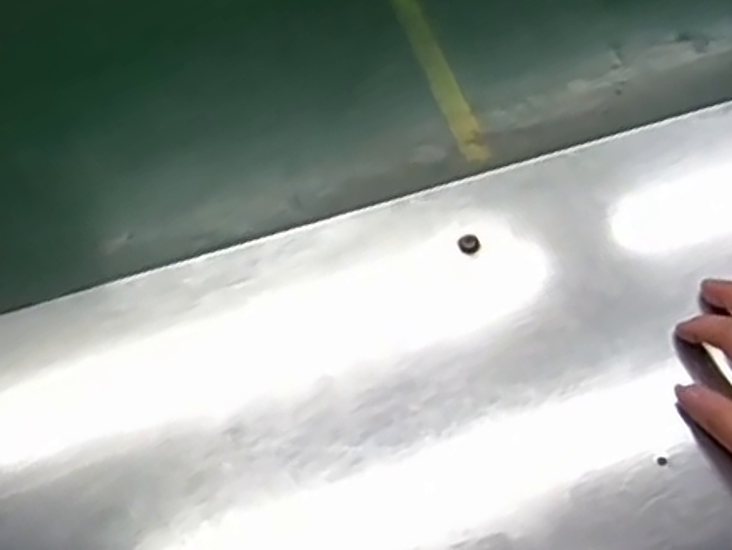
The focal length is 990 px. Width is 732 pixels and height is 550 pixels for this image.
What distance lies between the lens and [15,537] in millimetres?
511

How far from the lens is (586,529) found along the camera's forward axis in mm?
478

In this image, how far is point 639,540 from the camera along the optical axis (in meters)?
0.47

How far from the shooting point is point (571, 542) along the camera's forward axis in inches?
18.72

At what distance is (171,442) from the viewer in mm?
542

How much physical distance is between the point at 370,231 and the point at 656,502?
225 mm

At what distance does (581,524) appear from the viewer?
18.88 inches

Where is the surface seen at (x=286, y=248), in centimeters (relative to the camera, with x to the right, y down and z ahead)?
(-4.6, -1.6, 59.9)

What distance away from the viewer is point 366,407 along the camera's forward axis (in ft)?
1.72

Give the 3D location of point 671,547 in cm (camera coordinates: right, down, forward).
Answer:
(14.6, 13.0, 46.5)

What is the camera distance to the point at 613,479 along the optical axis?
1.609ft

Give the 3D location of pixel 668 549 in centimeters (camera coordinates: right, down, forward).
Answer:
(14.5, 13.1, 46.5)

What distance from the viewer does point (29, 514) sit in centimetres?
51.5
